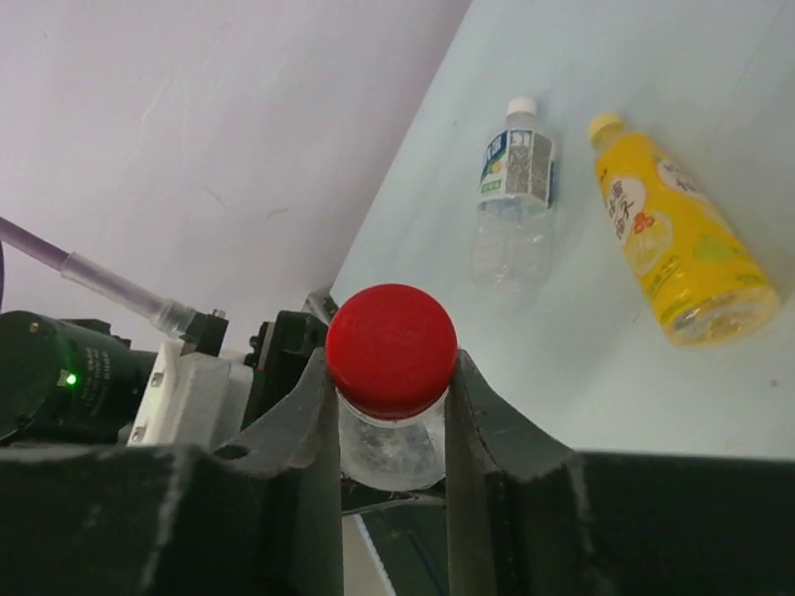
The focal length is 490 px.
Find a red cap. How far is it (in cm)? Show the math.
Location: (390, 342)
Opposite edges: (391, 284), (391, 419)
Span in pixels = 419 - 284 = 135 px
Real span ≈ 3.2 cm
Distance from the camera = focal length * real span / span in pixels = 490 * 3.2 / 135 = 11.6 cm
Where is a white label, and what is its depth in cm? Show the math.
Location: (625, 201)
Opposite edges: (616, 235), (631, 178)
Span in pixels = sqrt((631 - 616)^2 + (235 - 178)^2) = 59 px
Real span ≈ 4.4 cm
Distance from the camera = focal length * real span / span in pixels = 490 * 4.4 / 59 = 36.5 cm
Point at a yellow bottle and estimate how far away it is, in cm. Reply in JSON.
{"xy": [708, 292], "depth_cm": 29.3}
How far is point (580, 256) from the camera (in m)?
0.452
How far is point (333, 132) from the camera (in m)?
0.753
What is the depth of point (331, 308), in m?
0.823
